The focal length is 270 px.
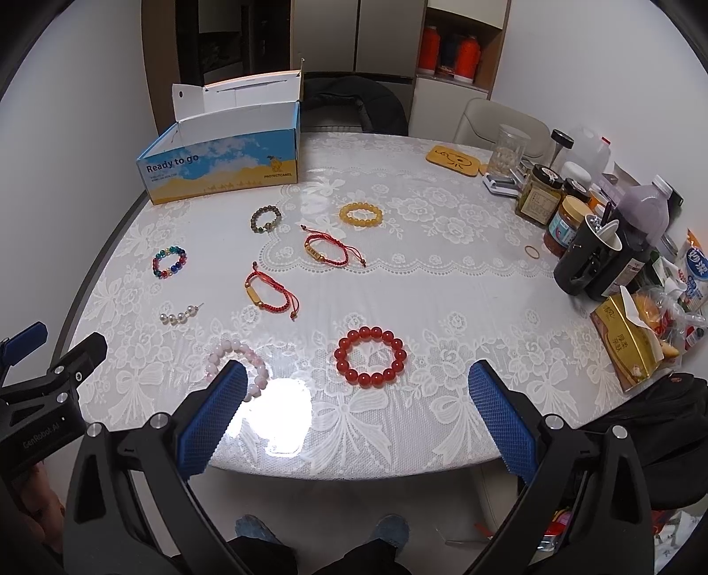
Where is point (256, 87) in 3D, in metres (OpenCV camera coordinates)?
(-0.335, -0.641, 0.651)

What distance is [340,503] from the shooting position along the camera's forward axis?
721 mm

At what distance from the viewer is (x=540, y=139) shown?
77.3 cm

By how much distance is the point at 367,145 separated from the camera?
648 millimetres

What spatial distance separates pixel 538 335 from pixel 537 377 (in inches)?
2.57

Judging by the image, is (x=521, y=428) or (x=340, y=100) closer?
(x=521, y=428)

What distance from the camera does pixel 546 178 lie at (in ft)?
1.365

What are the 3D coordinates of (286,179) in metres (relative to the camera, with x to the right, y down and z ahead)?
(-0.146, -0.212, 0.488)

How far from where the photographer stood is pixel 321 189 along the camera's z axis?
1.619ft

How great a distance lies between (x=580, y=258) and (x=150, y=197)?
0.822 m

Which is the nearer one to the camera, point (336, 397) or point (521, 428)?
point (521, 428)

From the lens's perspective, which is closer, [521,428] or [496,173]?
[521,428]

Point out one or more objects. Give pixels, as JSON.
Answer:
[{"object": "red bead bracelet", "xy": [371, 356]}]

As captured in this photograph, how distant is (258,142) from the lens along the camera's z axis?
0.414m

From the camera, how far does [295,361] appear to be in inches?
11.24

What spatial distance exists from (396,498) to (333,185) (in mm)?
981

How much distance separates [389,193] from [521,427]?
487 millimetres

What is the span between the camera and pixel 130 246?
37.4 cm
